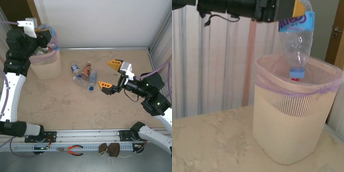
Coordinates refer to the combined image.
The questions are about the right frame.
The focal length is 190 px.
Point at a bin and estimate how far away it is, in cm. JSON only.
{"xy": [291, 134], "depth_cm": 55.2}
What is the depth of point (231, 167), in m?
0.587
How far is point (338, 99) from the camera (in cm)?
86.3
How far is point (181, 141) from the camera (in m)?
0.665
